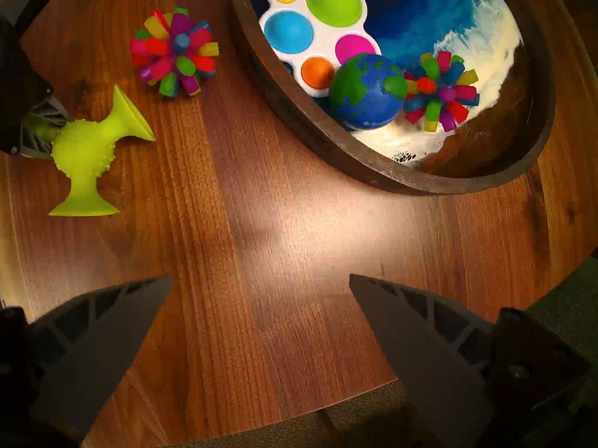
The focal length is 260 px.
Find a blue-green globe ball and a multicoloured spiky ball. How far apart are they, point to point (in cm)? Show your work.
Blue-green globe ball: at (368, 89), depth ≈ 19.3 cm
Multicoloured spiky ball: at (172, 51), depth ≈ 19.7 cm
Offset across the image ≈ 15.5 cm
Depth offset = 19.7 − 19.3 = 0.4 cm
Total distance = √(offset across the image² + depth offset²) = √(15.5² + 0.4²) = 15.5 cm
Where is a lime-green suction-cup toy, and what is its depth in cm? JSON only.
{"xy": [85, 145], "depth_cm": 20.3}
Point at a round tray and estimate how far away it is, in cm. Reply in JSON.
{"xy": [493, 147], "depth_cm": 26.6}
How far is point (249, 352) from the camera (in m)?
0.254
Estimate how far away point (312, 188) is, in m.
0.262
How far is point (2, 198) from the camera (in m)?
0.234
